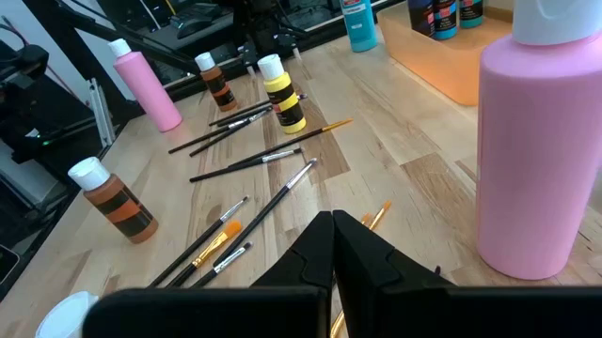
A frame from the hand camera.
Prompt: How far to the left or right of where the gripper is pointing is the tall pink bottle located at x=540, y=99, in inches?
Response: 3.2 in to the right.

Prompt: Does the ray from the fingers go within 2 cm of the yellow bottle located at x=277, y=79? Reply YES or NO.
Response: NO.

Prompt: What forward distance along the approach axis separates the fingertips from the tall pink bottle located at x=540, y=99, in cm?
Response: About 2.4 cm.

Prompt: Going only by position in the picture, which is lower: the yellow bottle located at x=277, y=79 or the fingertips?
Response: The fingertips.

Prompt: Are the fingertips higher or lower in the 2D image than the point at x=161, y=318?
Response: Higher.

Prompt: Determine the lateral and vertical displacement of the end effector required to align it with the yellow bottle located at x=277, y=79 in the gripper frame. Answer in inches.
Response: 1.9 in to the left, then 1.1 in up.

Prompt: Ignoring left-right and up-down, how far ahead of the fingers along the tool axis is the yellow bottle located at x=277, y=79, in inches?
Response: About 11.2 in.

